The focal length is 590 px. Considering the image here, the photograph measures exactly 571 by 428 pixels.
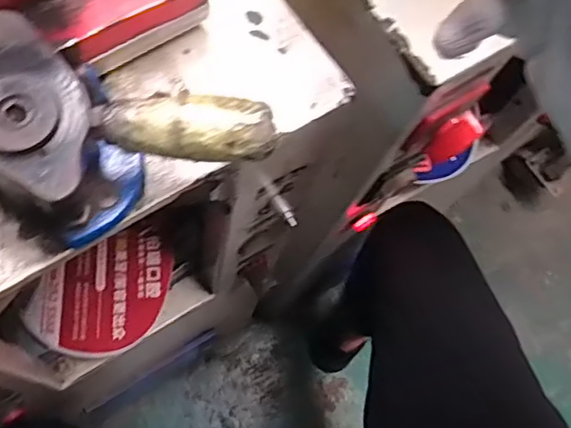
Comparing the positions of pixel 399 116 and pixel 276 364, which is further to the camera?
pixel 276 364

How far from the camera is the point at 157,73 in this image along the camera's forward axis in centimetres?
38.5

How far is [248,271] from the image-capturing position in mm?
673

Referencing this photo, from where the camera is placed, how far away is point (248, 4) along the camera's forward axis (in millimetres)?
420

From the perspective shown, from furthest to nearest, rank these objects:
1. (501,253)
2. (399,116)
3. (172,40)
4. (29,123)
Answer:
(501,253)
(399,116)
(172,40)
(29,123)

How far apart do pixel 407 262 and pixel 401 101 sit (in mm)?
306

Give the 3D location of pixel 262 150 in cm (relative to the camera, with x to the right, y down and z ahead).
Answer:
(-1.4, -3.2, 30.5)

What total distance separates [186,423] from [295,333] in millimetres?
293

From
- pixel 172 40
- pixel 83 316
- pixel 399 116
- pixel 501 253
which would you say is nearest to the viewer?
pixel 172 40

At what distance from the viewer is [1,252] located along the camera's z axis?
0.328 m

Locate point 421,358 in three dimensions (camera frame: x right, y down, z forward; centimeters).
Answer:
(13.7, 15.2, 63.8)

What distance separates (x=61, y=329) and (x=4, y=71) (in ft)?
1.377

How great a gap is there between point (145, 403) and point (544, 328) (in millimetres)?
887

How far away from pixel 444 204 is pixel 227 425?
2.316 ft

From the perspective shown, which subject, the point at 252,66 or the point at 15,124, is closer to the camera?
the point at 15,124

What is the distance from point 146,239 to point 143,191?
348 millimetres

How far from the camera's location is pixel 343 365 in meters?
1.232

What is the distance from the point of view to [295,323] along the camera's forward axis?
4.125 feet

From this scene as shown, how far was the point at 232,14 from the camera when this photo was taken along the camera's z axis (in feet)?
1.360

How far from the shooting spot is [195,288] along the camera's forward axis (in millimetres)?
716

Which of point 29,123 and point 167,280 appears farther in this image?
point 167,280

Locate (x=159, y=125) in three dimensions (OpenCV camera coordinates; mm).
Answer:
(-65, -44, 294)

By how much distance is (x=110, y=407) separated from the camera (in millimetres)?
1180
